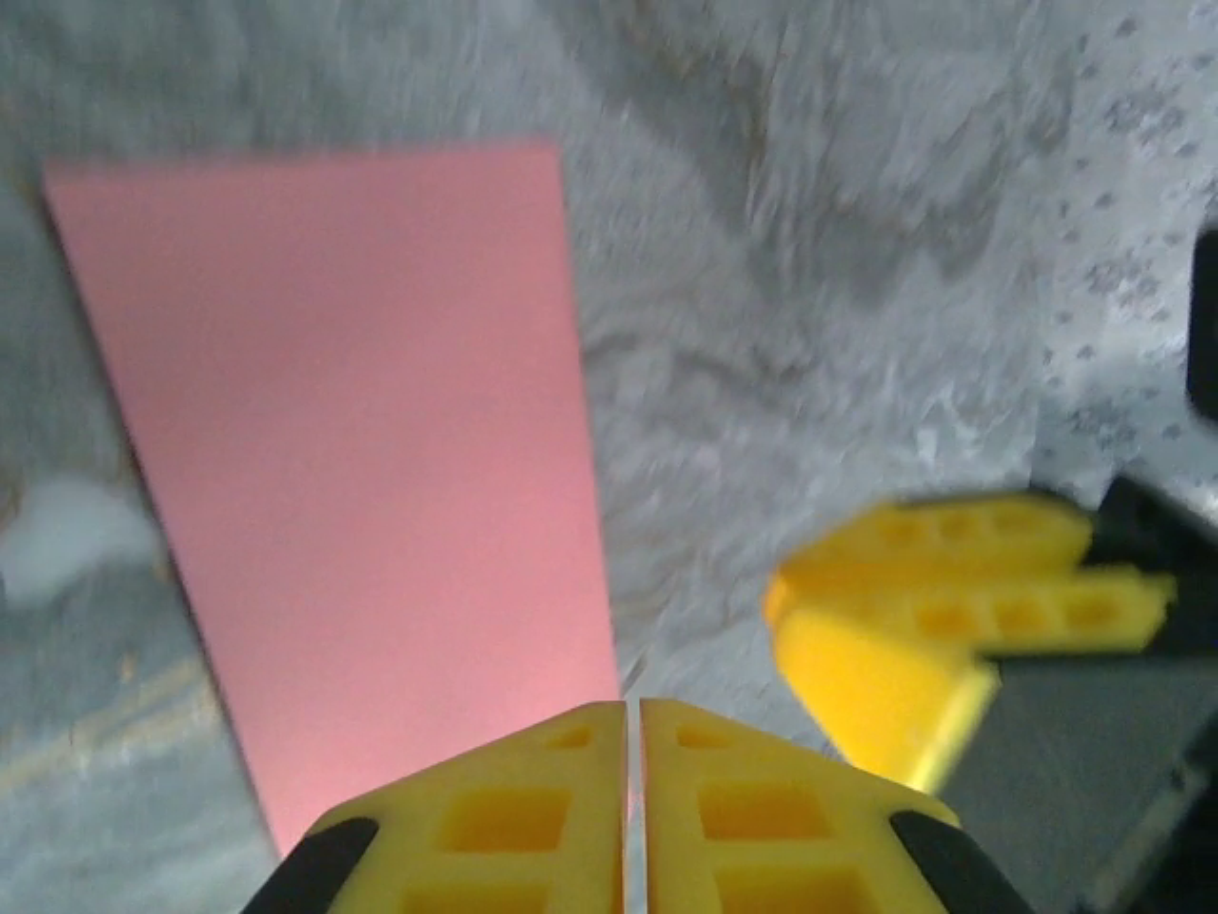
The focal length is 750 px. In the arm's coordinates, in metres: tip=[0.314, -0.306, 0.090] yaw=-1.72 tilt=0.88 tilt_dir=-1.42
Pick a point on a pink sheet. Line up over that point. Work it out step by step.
Pink sheet: pixel (339, 347)
Spot straight below the gripper: (325, 585)
Error right in the picture ≈ 0.006 m
Error up in the picture ≈ 0.045 m
Picture right, in the arm's axes = (cos(yaw), sin(yaw)) = (cos(-1.72), sin(-1.72)) = (-0.149, -0.989)
Picture up, in the arm's axes = (-sin(yaw), cos(yaw)) = (0.989, -0.149)
Move = error right · picture right + error up · picture up = 0.006 · (-0.149, -0.989) + 0.045 · (0.989, -0.149) = (0.044, -0.013) m
Goal = tip + move = (0.314, -0.306) + (0.044, -0.013) = (0.358, -0.319) m
Length of the move = √(0.044² + (-0.013)²) = 0.046 m
Already lined up (within 0.02 m)? 0.046 ≥ 0.02, so no
